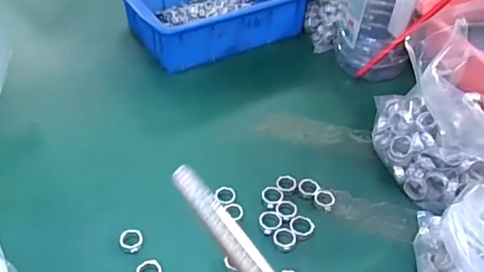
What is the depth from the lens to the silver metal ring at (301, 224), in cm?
43.2
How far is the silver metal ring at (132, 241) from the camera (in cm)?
41.5
